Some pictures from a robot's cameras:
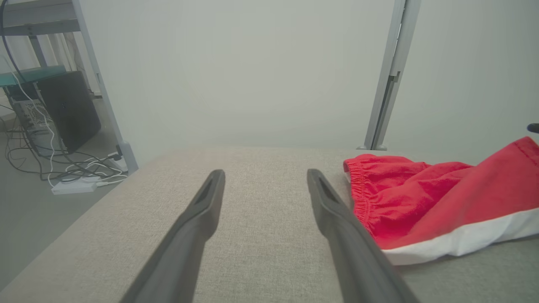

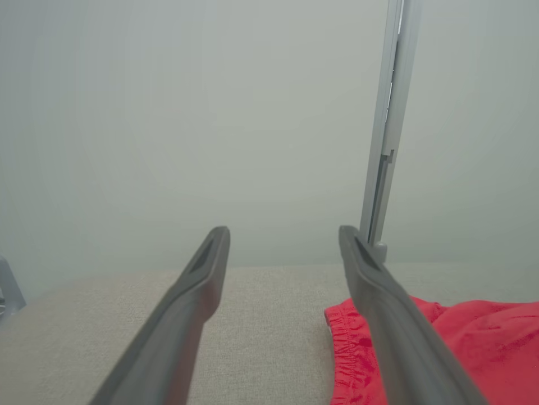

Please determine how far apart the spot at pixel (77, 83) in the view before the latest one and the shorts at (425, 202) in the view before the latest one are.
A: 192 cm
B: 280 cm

A: 192 cm

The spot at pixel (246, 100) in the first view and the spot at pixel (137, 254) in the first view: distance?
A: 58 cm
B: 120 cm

A: 58 cm

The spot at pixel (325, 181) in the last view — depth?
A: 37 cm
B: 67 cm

B: 67 cm

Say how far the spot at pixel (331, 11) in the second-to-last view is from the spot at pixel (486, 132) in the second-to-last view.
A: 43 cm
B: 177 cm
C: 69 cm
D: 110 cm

C: 69 cm

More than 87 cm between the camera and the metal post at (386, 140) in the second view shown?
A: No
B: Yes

A: No

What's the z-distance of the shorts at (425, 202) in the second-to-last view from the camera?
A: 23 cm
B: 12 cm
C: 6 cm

A: 23 cm

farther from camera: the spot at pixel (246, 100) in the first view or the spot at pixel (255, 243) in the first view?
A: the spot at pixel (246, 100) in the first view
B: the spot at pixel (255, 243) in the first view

A: the spot at pixel (246, 100) in the first view

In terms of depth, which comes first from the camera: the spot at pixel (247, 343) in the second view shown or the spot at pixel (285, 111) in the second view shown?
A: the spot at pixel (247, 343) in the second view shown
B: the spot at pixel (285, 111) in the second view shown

A: the spot at pixel (247, 343) in the second view shown

